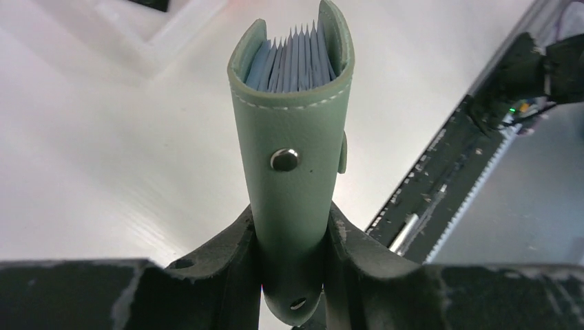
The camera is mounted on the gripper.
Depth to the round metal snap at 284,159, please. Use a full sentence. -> The round metal snap at 284,159 sits 2.8 inches from the camera.
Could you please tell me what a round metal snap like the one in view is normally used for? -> Fastening something closed.
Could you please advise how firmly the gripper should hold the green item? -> Gently, without crushing it.
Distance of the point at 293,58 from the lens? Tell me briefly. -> The depth at the point at 293,58 is 3.2 inches.
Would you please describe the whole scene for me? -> Dark gripper fingers hold a green, leather-like holder with a round metal snap and thin grey-blue layers showing at its open top. Behind it is a pale surface with part of a white container at the upper left. Dark equipment and a grey area can be seen out of focus on the right.
